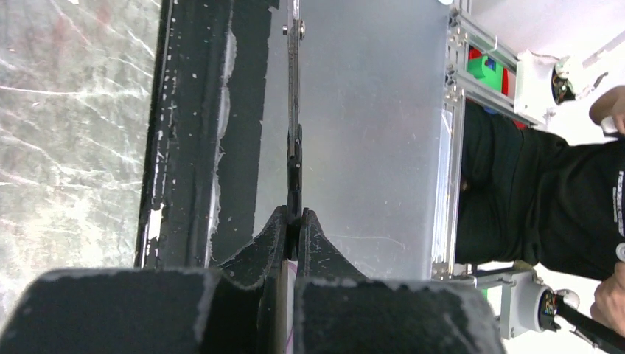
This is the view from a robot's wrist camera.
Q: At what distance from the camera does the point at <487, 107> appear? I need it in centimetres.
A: The camera is separated from the point at <487, 107> by 77.0 centimetres.
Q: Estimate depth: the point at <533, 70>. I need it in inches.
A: Relative to the camera, the point at <533, 70> sits at a depth of 30.1 inches.
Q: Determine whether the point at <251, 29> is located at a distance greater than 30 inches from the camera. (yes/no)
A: No.
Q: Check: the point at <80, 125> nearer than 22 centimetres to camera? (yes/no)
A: No.
